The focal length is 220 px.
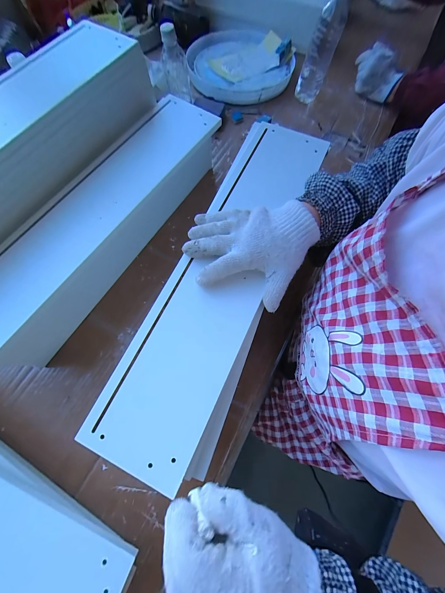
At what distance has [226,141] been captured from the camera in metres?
0.60

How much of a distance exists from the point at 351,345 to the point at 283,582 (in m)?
0.19

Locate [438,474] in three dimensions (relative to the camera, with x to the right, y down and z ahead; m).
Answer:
(0.140, 0.115, 0.142)

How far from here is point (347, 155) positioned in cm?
56.7

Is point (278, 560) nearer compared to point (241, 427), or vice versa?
point (278, 560)

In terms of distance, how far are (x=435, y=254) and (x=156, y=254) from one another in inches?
17.07

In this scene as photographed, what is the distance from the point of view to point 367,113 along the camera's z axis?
0.62 meters

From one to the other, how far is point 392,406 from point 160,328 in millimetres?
249

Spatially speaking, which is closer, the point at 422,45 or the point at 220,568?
the point at 220,568

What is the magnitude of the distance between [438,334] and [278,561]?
214 mm

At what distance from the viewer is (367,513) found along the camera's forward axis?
28.48 inches

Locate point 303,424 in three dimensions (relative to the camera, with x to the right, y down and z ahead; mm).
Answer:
(135, 213, 366)

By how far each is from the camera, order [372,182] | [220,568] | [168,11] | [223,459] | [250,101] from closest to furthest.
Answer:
[220,568] → [372,182] → [223,459] → [250,101] → [168,11]

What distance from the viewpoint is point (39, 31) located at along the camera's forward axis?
0.76m

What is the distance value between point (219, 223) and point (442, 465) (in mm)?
306

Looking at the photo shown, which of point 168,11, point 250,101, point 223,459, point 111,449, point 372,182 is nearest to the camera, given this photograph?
point 111,449

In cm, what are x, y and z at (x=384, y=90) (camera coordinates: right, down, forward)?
(45.6, -58.0, 61.8)

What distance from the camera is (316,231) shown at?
0.27 m

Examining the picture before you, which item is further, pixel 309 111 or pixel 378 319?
pixel 309 111

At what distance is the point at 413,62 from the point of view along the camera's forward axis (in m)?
0.75

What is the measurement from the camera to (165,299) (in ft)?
1.00

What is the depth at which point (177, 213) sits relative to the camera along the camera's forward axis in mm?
506

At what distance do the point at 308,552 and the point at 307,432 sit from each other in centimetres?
17.9
